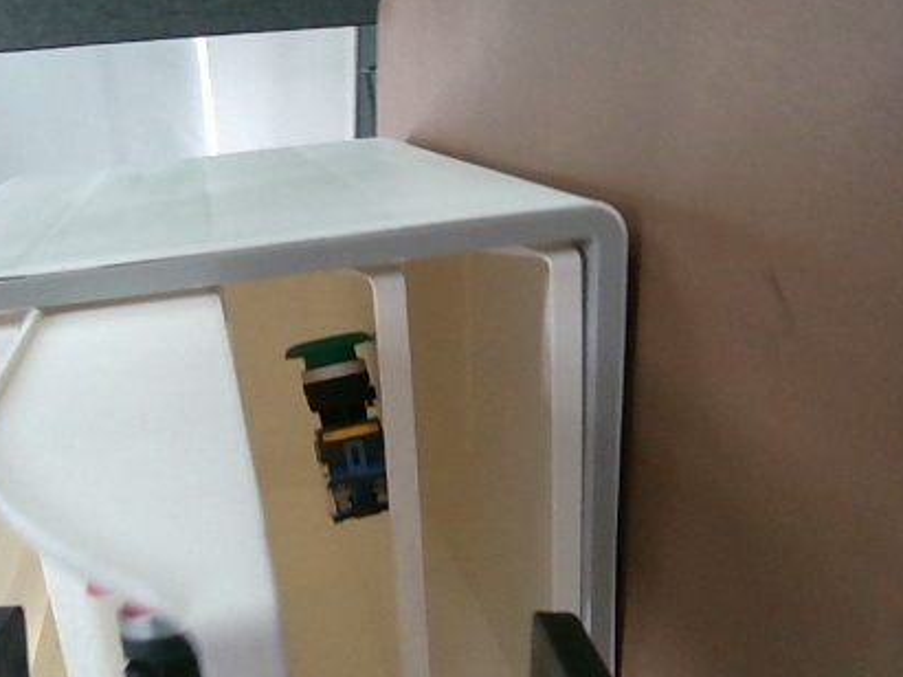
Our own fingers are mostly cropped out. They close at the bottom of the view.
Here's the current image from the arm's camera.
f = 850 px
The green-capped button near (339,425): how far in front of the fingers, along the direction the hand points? 198 mm forward.
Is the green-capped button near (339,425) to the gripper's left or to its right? From what I can see, right.
